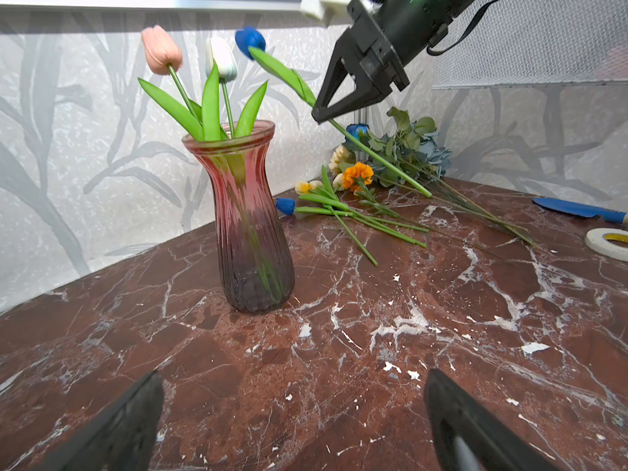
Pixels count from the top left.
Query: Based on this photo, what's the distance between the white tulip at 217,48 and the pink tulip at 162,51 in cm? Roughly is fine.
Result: 6
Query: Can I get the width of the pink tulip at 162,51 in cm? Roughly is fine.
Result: 3
